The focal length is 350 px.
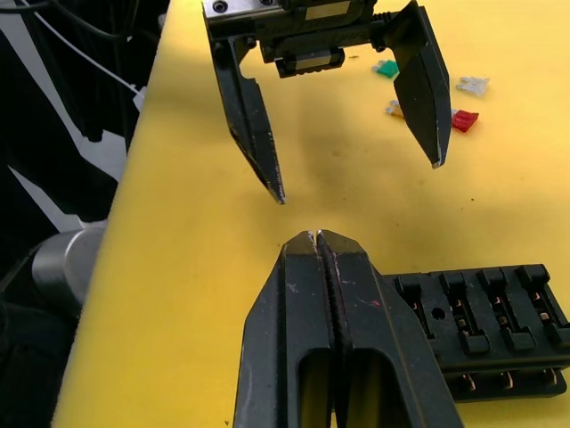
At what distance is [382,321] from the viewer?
62 mm

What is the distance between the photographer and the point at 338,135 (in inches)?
8.22

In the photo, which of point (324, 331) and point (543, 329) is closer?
point (324, 331)

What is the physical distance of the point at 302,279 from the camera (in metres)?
0.07

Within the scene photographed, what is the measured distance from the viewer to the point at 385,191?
18.4 centimetres

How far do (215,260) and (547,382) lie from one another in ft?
0.44

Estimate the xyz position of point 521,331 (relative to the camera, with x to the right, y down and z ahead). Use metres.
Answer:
(0.081, 0.041, 0.115)

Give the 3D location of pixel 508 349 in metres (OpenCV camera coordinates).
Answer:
(0.075, 0.046, 0.113)

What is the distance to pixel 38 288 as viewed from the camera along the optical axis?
1.105 feet

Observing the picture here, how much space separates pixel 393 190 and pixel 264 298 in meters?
0.13

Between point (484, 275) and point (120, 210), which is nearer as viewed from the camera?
point (484, 275)

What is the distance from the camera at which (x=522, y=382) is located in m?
0.12

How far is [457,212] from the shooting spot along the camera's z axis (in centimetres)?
17.3

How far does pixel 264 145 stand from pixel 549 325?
0.390 ft

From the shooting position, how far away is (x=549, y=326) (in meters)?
0.12

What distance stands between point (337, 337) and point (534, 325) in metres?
0.10

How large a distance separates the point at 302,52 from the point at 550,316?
0.15 metres

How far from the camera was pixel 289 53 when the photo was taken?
0.17 metres

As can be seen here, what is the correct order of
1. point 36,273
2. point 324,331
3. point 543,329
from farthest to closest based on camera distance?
point 36,273
point 543,329
point 324,331

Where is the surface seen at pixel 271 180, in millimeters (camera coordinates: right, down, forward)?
(-5, -12, 140)

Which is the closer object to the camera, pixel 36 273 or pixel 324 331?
pixel 324 331

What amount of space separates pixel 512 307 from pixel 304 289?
95 millimetres

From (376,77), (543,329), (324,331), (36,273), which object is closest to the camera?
(324,331)
